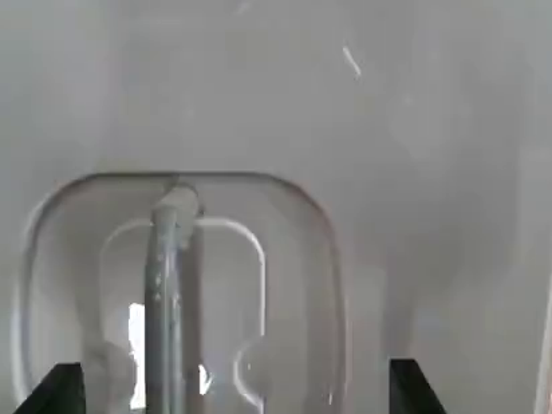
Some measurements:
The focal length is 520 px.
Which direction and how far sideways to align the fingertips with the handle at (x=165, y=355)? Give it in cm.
2.3 cm left

